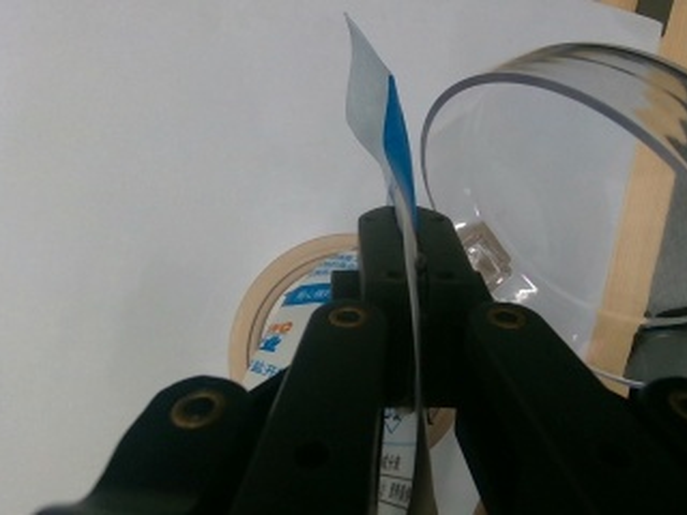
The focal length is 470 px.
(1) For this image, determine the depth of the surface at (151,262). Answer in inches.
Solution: About 9.7 inches.
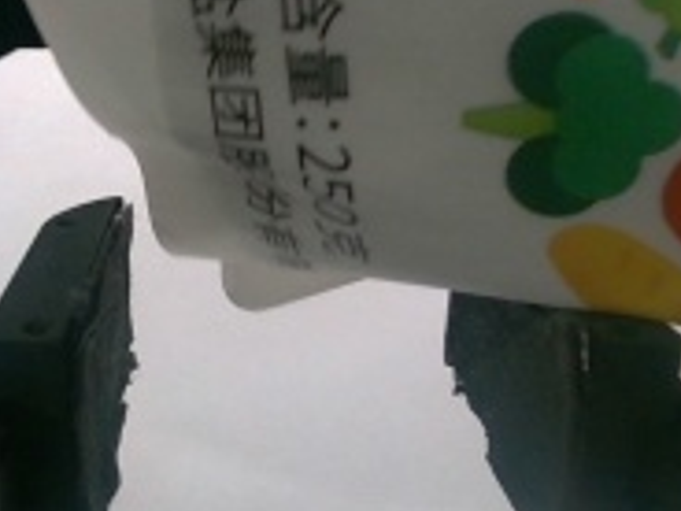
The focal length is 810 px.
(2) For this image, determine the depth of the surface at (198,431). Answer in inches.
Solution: About 8.8 inches.
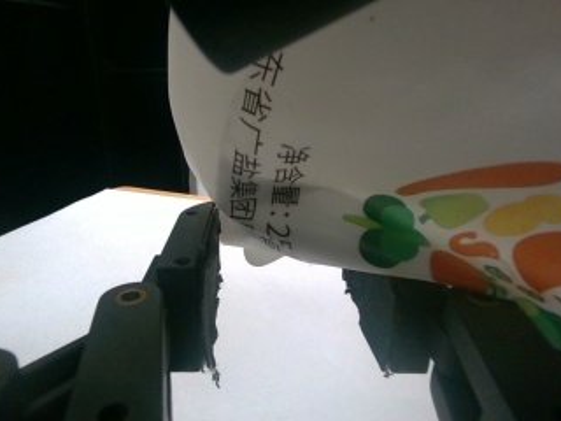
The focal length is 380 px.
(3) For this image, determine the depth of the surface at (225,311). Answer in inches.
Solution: About 12.0 inches.
